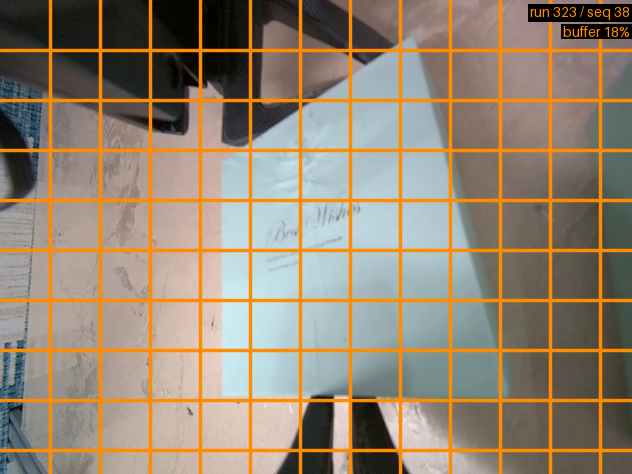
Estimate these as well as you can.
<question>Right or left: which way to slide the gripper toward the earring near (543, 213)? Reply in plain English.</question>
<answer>Hmm, right.</answer>
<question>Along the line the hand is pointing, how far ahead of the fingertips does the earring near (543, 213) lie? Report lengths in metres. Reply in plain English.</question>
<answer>About 0.023 m along the axis.</answer>
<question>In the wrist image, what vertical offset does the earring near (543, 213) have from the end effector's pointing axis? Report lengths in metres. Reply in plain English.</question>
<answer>Estimate: 0.053 m up.</answer>
